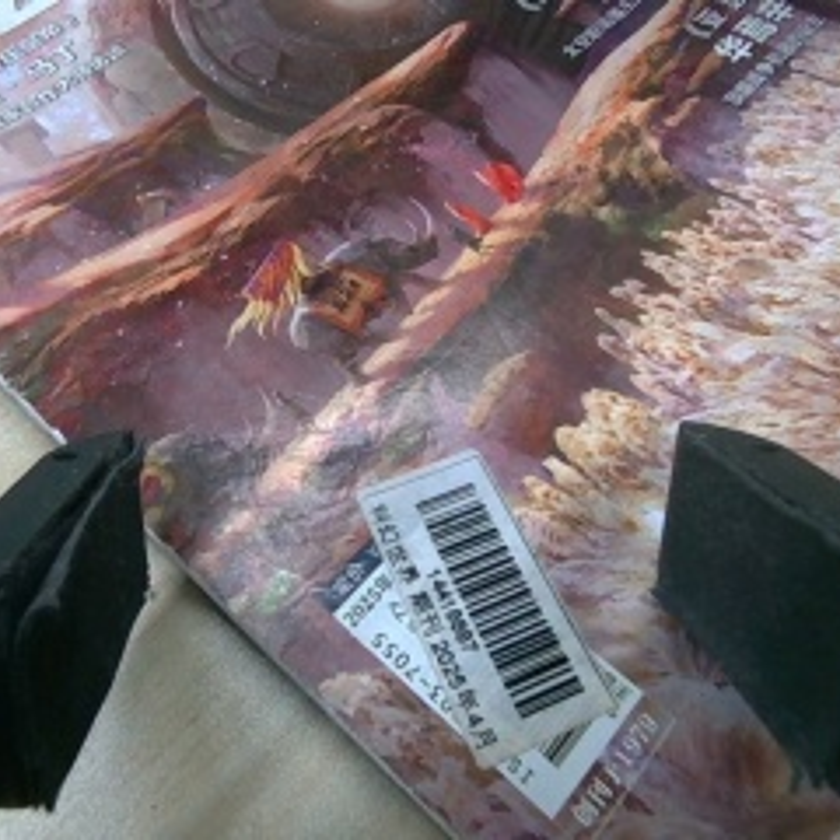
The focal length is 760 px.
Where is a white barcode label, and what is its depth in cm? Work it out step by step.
Pixel: (519, 673)
Edge pixels: (424, 471), (548, 738)
Apparent size = √((548 - 424)² + (738 - 471)²) = 294 px
Physical size ≈ 3.9 cm
Distance = focal length · physical size / apparent size = 760 · 3.9 / 294 = 10.1 cm
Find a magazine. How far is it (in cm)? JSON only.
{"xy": [379, 246], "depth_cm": 13.6}
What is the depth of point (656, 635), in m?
0.103
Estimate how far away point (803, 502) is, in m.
0.072
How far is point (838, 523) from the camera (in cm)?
6.8
